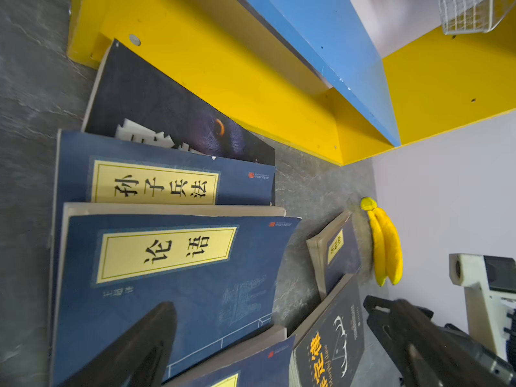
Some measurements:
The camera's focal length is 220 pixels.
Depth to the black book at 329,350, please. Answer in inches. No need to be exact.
13 in
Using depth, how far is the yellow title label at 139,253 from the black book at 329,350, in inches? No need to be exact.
12 in
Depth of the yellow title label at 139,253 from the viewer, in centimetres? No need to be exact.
14 cm
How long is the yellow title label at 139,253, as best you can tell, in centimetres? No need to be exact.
9 cm
